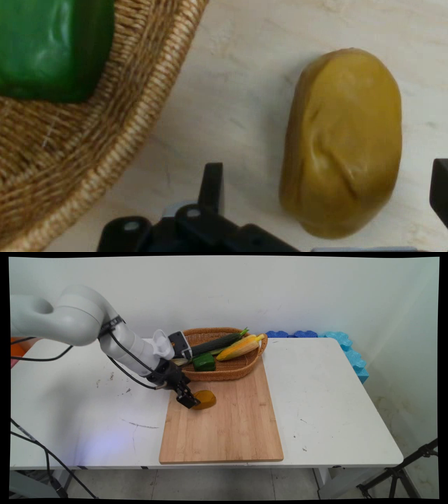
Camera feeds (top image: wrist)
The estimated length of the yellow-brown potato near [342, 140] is 9.8 centimeters.
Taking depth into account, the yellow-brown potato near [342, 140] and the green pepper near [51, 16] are 14.5 centimeters apart.
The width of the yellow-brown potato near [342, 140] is 5.8 centimeters.
